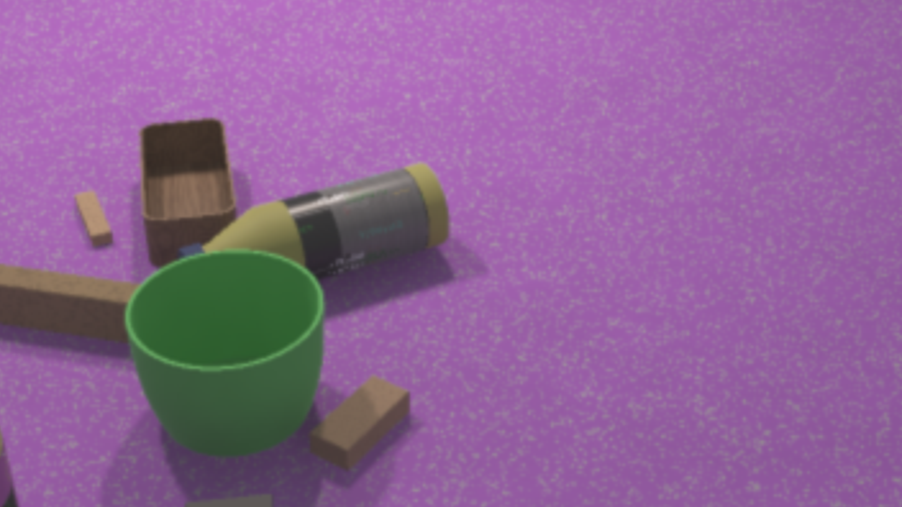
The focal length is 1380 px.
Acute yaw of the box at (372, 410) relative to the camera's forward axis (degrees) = 33
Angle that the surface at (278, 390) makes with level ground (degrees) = 86
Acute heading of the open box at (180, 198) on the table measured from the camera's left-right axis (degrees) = 78
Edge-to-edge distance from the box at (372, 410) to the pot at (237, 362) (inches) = 0.5
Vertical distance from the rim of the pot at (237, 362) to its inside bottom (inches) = 2.8
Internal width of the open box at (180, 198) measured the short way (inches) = 2.3
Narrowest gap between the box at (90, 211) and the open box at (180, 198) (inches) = 0.9
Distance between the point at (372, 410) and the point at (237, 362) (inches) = 4.2
